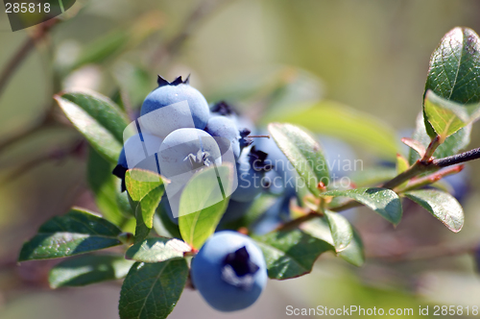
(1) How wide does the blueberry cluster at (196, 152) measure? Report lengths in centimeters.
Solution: From the image, the width of the blueberry cluster at (196, 152) is estimated at 2.0 centimeters.
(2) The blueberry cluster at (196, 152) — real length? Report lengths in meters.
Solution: The object referred to as the blueberry cluster at (196, 152) is roughly 0.030 meters long.
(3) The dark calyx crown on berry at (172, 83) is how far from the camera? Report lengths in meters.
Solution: The camera sees the dark calyx crown on berry at (172, 83) at a depth of 0.081 meters.
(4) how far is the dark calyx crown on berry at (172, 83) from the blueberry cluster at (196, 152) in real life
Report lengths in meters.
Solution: As the crow flies, the blueberry cluster at (196, 152) to the dark calyx crown on berry at (172, 83) is 0.011 meters.
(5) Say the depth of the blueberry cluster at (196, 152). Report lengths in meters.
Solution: Measured from the camera, the blueberry cluster at (196, 152) is 0.076 meters away.
